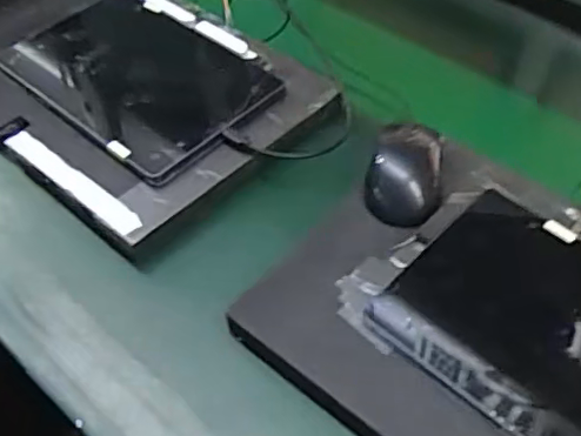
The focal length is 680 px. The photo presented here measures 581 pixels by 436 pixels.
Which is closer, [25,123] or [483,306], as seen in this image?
[25,123]

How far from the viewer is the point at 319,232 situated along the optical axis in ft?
1.830

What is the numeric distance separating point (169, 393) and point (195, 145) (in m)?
0.211

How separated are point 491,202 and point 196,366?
260 millimetres

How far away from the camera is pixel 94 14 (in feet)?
2.311

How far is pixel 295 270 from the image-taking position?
53.0cm

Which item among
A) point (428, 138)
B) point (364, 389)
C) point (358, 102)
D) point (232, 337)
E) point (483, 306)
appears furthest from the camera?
point (483, 306)

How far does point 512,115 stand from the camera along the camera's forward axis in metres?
0.732

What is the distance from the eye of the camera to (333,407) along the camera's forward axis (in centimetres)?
46.4

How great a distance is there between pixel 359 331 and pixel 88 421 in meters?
0.197

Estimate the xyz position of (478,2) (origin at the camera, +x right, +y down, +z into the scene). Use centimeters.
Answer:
(23.4, -26.9, 84.7)

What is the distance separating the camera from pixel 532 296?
2.399 feet

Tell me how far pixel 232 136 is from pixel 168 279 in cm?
13.7

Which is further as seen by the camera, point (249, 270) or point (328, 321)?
point (249, 270)

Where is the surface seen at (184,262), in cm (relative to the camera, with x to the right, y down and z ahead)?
(-8.6, 3.6, 55.4)

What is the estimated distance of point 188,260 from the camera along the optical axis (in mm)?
555

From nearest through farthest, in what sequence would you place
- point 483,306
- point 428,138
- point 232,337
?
point 232,337 < point 428,138 < point 483,306

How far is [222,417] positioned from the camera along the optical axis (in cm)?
48.0

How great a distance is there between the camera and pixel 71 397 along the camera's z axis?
1.601ft

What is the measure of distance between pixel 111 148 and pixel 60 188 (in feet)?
0.176

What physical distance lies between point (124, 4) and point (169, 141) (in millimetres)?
211

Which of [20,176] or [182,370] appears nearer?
[182,370]

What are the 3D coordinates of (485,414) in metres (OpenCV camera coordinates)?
(0.123, 0.125, 0.435)
